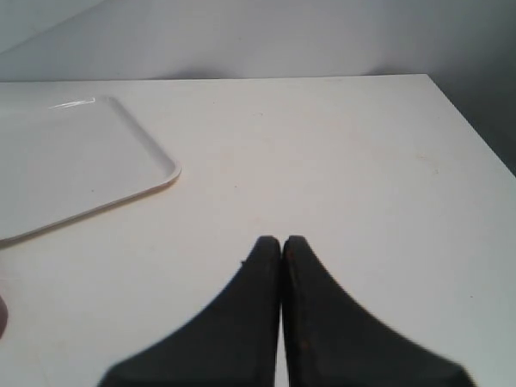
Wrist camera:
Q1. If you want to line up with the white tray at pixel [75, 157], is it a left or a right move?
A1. Left.

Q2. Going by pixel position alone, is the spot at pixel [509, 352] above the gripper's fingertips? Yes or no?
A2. No.

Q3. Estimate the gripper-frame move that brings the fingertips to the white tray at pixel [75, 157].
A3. Left 22.6 centimetres; down 8.3 centimetres; forward 36.5 centimetres.

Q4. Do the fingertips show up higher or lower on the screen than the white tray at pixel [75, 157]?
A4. Lower.

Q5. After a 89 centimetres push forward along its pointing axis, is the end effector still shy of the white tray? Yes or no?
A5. No.

